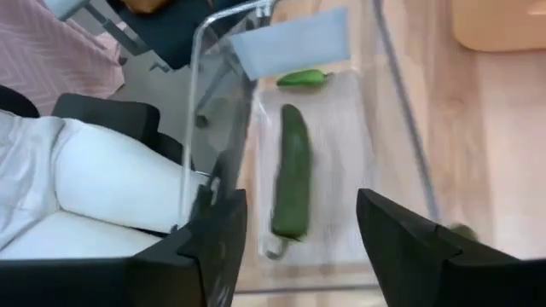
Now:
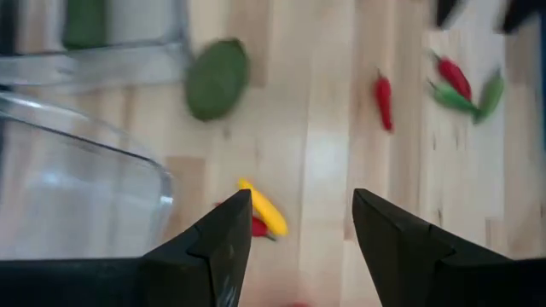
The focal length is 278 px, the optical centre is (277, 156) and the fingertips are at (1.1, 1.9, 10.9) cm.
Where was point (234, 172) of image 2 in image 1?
out of view
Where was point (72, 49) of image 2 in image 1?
[282, 236]
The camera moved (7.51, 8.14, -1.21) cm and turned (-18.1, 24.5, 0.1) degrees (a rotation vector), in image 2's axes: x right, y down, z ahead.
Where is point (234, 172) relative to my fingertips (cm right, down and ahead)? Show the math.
Same point in image 1: out of view, so can't triangulate
Estimated depth ≈ 26.9 cm
Right of the camera = (x − centre x) × depth ÷ focal length = (234 − 277) × 26.9 ÷ 278 = -4.2 cm
Down from the camera = (y − centre y) × depth ÷ focal length = (172 − 156) × 26.9 ÷ 278 = 1.5 cm
From the fingertips = (right, down, depth) − fingertips = (-4.2, 1.5, 26.9) − (1.1, 1.9, 10.9) = (-5.3, -0.4, 16.0) cm
Between the fingers? no
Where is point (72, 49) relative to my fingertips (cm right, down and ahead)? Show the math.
Same point in image 1: (282, 236)
Lens distortion: small
Without the rotation = (282, 236) rotated by (18.1, -24.5, -0.1) degrees = (158, 148)
Parallax in y = 148 − 49 = 99 px
Pixels from centre = 148 − 156 = -8 px
Depth = (focal length × move down − pixels from centre × move ahead) ÷ parallax = (278 × 8.14 − (-8) × (-1.21)) ÷ 99 = (2262.92 − 9.68) ÷ 99 = 2253.24 ÷ 99 = 22.8 cm
Right of the camera ≈ -17.2 cm
Down from the camera ≈ -8.9 cm
From the fingertips = (right, down, depth) − fingertips = (-17.2, -8.9, 22.8) − (1.1, 1.9, 10.9) = (-18.3, -10.8, 11.9) cm
Between the fingers? no
